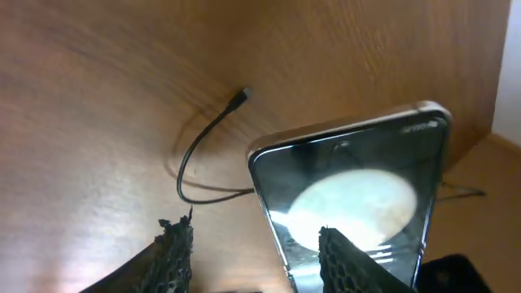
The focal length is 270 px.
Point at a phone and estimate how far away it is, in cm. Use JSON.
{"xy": [346, 172], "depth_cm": 10.0}
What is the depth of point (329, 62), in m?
0.303
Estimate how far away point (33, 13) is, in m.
0.162
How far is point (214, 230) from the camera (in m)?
0.394
